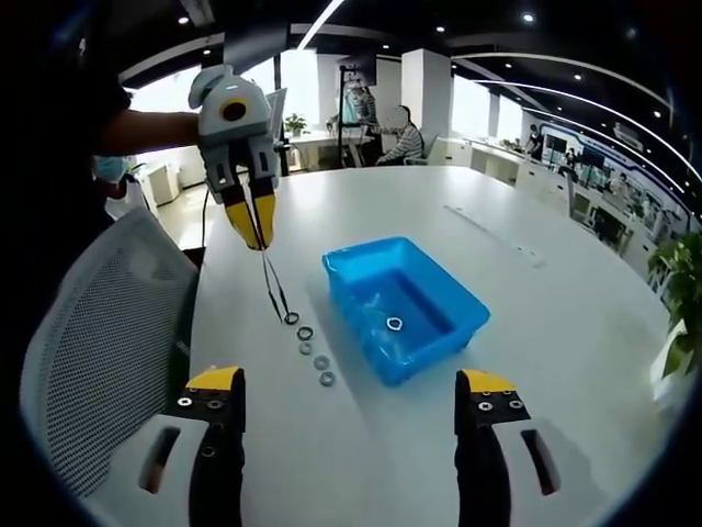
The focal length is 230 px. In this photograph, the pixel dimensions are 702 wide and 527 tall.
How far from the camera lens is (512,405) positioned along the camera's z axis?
8.8cm

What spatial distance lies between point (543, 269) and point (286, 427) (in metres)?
0.489

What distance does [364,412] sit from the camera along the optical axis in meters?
0.175

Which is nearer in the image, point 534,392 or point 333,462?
point 333,462

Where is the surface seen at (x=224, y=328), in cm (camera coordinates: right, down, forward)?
(-15.7, 7.3, 24.4)

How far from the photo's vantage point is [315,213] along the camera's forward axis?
508 mm

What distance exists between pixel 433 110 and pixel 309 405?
4.731m

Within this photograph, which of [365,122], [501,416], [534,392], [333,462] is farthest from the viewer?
[365,122]

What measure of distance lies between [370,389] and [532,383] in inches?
7.25

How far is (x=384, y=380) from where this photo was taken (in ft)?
0.635

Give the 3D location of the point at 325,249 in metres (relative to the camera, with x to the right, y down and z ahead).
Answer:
(-0.047, -0.031, 0.384)

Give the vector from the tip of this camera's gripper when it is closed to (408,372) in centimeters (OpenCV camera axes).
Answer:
(4.5, 3.1, 6.2)

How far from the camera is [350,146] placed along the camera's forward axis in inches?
87.32

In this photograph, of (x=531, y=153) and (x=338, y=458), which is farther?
(x=531, y=153)

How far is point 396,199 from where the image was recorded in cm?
58.4

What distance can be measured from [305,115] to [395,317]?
415.2 centimetres

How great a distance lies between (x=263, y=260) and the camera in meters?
0.348

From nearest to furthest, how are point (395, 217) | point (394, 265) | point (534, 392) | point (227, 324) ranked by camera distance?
point (534, 392), point (227, 324), point (394, 265), point (395, 217)

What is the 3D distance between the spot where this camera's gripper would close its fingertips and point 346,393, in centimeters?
8.4

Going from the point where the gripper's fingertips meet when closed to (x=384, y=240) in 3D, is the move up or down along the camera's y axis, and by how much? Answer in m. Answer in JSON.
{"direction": "up", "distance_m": 0.098}

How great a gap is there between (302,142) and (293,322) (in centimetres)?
230.7

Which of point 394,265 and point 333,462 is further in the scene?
point 394,265

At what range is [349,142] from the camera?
6.889 ft

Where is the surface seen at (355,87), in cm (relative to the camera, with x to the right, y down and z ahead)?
(2.0, -155.7, 155.2)

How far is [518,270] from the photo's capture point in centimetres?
34.2

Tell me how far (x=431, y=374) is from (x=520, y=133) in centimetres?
692.1

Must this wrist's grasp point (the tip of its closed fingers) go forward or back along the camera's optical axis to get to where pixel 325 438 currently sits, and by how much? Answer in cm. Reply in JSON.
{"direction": "forward", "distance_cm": 2.8}
